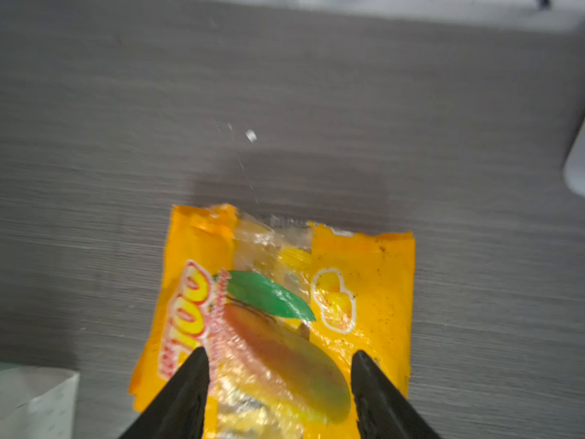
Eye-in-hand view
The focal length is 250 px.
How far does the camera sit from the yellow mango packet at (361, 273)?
It's 5.6 inches away.
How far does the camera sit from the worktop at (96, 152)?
It's 8.0 inches away.
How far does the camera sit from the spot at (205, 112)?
It's 8.1 inches away.
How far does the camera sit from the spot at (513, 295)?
It's 7.9 inches away.
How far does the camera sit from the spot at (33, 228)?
It's 7.8 inches away.
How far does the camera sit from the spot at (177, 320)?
It's 5.6 inches away.
